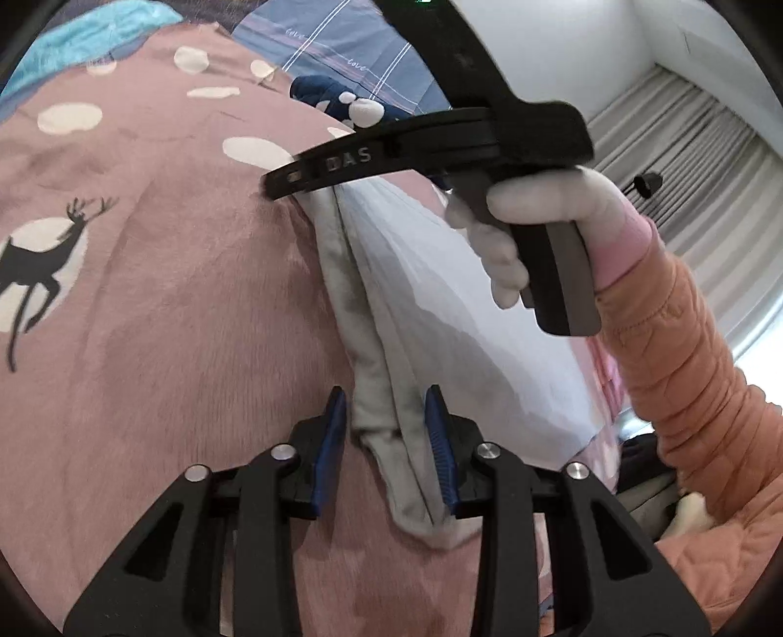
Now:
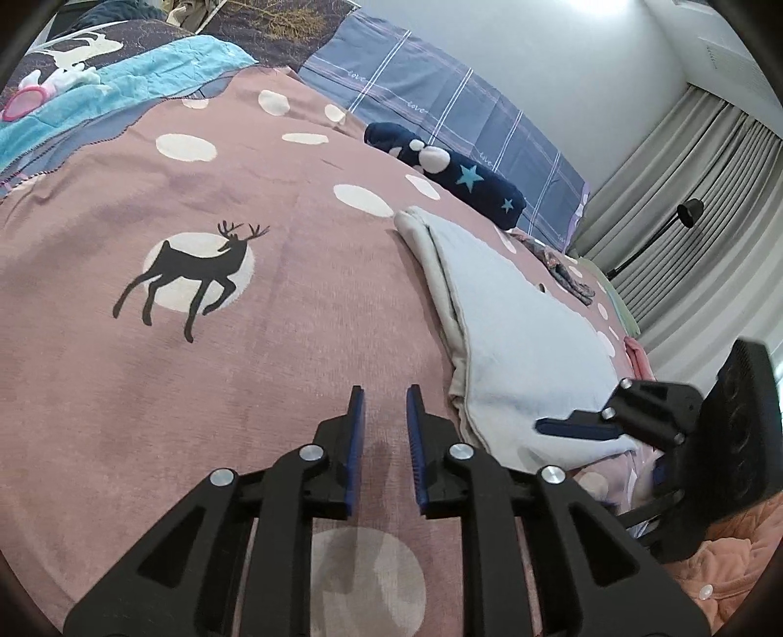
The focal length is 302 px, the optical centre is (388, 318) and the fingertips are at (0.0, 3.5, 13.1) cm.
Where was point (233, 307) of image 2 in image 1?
[55, 317]
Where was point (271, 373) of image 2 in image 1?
[89, 409]
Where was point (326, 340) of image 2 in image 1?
[162, 353]
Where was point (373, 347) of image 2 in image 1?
[222, 362]
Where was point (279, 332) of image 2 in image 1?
[103, 347]
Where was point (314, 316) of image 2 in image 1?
[153, 317]
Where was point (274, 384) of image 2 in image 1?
[93, 426]
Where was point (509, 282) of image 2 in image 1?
[448, 250]
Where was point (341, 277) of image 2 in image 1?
[200, 255]
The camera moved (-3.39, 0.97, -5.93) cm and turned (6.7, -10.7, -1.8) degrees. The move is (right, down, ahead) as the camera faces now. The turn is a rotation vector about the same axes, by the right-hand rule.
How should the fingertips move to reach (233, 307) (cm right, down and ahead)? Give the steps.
Match in image 1: (55, 317)
Lens distortion: too large to triangulate
Depth ≈ 14.1 cm
Right of the camera ≈ -8.0 cm
Down from the camera ≈ -0.6 cm
Offset = (right, down, depth) − fingertips = (-8.0, -0.6, 14.1) − (0.0, 3.5, 13.1) = (-8.0, -4.1, 1.0) cm
Between the fingers? no
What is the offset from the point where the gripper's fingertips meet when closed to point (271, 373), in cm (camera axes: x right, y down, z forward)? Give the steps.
Match in image 1: (89, 409)
Lens distortion: too large to triangulate
Depth ≈ 13.0 cm
Right of the camera ≈ -5.4 cm
Down from the camera ≈ 2.5 cm
Offset = (right, down, depth) − fingertips = (-5.4, 2.5, 13.0) − (0.0, 3.5, 13.1) = (-5.4, -1.0, -0.1) cm
Between the fingers? no
